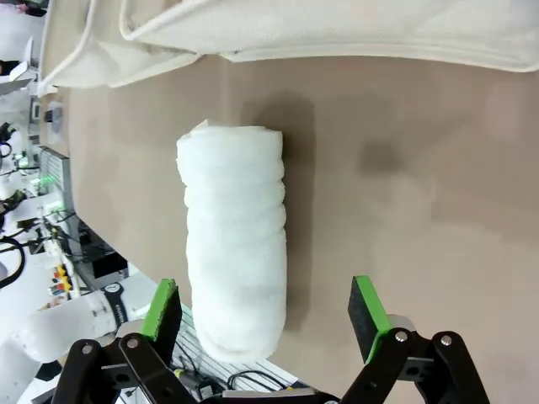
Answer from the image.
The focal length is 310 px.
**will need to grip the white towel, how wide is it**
Somewhere near 3.1 in.

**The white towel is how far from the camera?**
8.7 in.

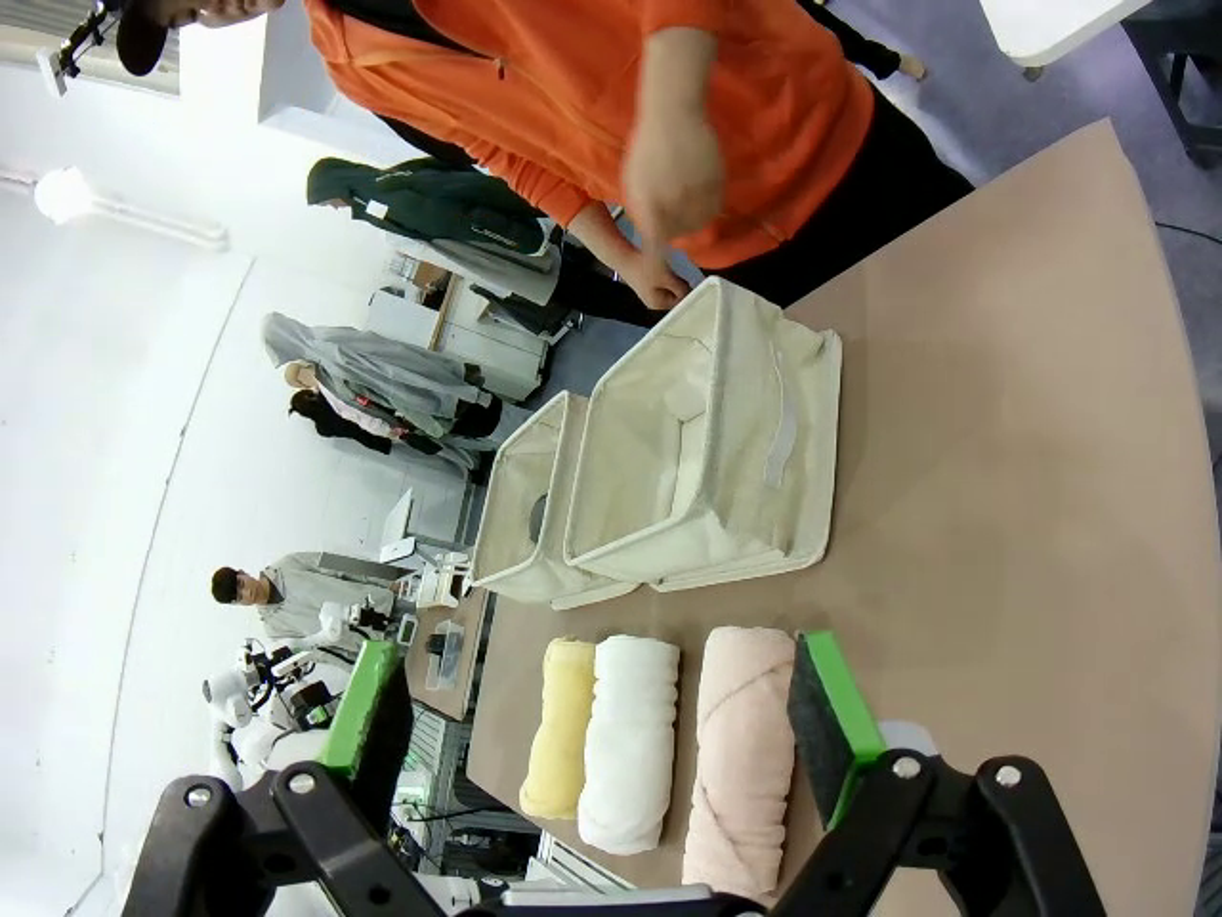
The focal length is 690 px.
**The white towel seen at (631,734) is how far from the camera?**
24.1 in.

